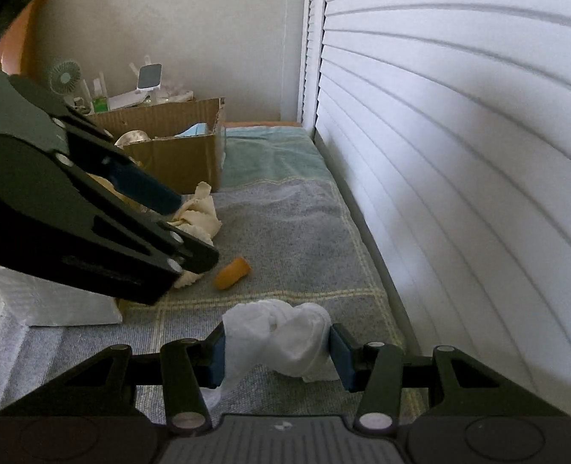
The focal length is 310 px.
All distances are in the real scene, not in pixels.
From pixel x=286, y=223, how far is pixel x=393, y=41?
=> approximately 17.7 centimeters
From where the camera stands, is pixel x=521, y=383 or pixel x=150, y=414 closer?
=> pixel x=521, y=383
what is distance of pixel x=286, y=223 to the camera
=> approximately 26.5 centimeters
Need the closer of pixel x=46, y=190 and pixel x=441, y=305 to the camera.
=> pixel x=46, y=190
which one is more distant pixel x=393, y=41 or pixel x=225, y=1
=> pixel x=225, y=1
